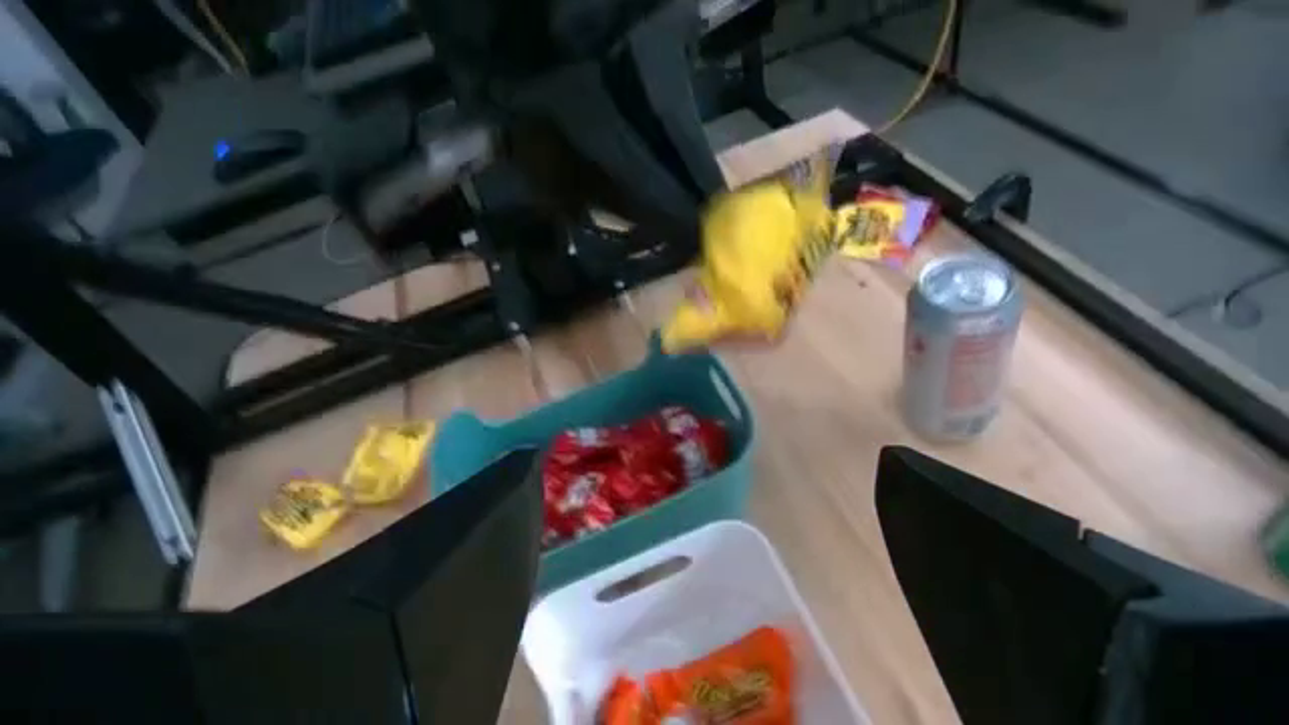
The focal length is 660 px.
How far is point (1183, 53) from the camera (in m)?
2.231
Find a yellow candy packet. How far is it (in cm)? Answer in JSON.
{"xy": [756, 254], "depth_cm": 18.4}
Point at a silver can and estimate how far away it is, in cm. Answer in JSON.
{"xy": [957, 345], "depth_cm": 38.8}
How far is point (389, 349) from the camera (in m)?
0.604
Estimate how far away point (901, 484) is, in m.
0.097
